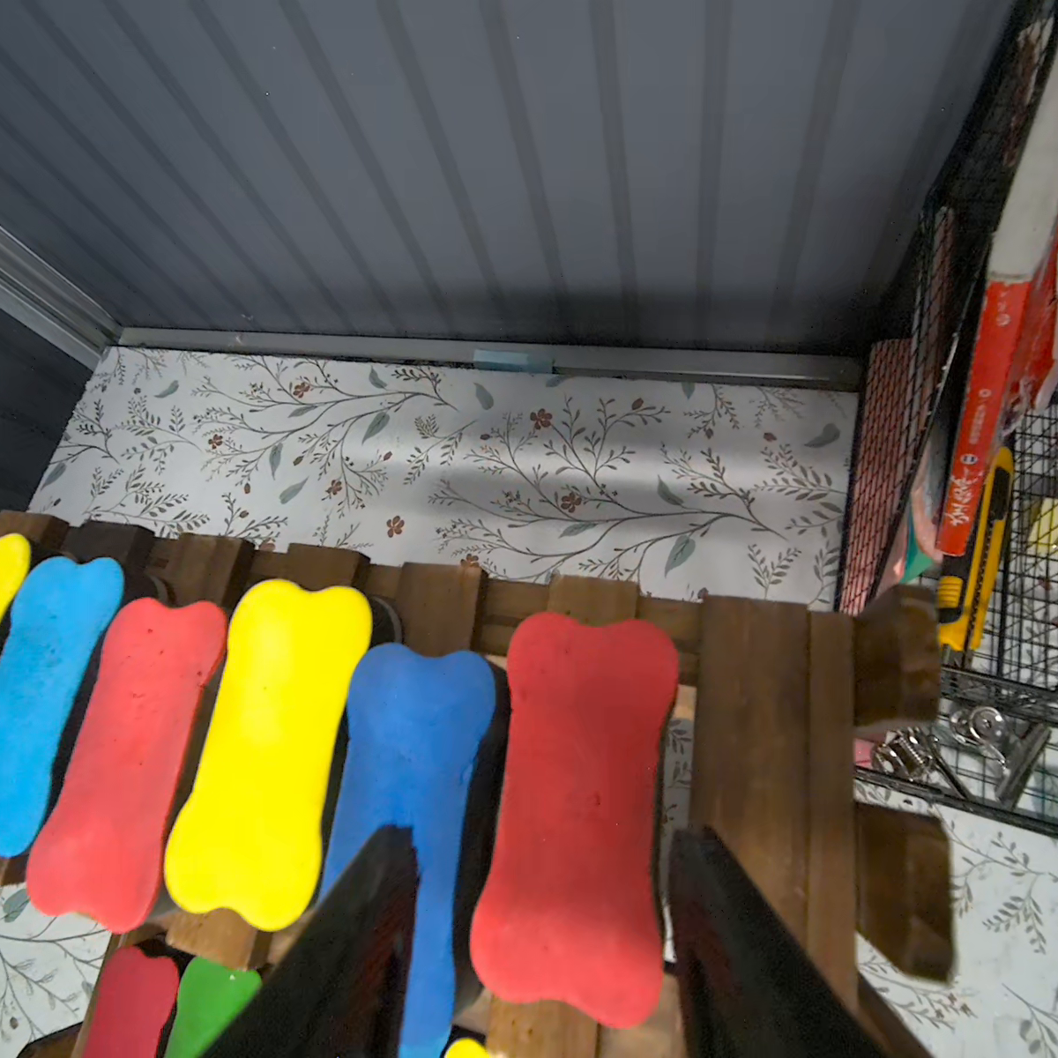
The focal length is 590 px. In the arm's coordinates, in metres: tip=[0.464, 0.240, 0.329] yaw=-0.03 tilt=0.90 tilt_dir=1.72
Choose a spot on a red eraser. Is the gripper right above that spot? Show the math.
Red eraser: pixel (565, 938)
Where the gripper would land: (577, 846)
Error right in the image ~ -0.002 m
Error up in the image ~ -0.015 m
Image right, in the arm's axes = (cos(yaw), sin(yaw)) = (cos(-0.03), sin(-0.03)) = (1.000, -0.030)
Image up, in the arm's axes = (-sin(yaw), cos(yaw)) = (0.030, 1.000)
Move = error right * image right + error up * image up = -0.002 * (1.000, -0.030) + (-0.015) * (0.030, 1.000) = (-0.002, -0.015) m
Goal = tip + move = (0.464, 0.240) + (-0.002, -0.015) = (0.462, 0.225) m
Length of the move = sqrt((-0.002)**2 + (-0.015)**2) = 0.015 m
Lined up (within 0.02 m)? 0.015 < 0.02, so yes
